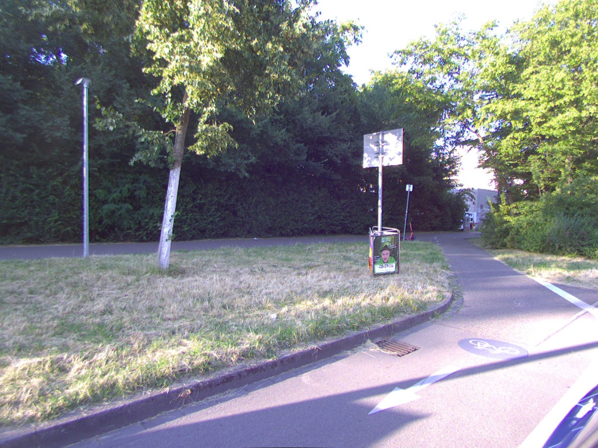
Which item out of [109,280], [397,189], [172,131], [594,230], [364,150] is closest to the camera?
[109,280]

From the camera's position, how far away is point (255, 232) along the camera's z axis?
19.1 m

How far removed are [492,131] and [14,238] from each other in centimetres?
2124

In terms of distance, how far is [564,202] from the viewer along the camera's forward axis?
14713mm

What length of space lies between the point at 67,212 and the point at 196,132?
10053mm

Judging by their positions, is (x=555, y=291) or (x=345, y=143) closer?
(x=555, y=291)

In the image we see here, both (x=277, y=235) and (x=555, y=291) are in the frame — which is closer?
(x=555, y=291)

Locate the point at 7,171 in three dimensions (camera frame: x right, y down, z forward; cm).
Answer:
(-986, -170, 1229)

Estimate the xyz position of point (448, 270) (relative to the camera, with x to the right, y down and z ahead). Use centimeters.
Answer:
(388, 117, 975)

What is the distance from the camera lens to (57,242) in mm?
13464

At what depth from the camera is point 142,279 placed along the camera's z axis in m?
6.62

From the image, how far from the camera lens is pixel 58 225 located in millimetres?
13180

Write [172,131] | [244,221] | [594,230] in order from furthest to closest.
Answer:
[244,221], [594,230], [172,131]

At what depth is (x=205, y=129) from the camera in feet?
19.1

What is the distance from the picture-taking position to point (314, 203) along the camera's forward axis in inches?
858

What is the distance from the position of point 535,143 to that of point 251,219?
15.3m

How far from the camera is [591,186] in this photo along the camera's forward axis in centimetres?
1561

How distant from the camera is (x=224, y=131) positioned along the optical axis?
6.39m

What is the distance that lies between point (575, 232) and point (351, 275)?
10.5 meters

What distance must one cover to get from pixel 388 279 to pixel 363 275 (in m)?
0.81

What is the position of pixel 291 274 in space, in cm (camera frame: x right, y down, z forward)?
(-18, 108, 826)

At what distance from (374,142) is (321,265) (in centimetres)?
322

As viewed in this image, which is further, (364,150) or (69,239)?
(69,239)
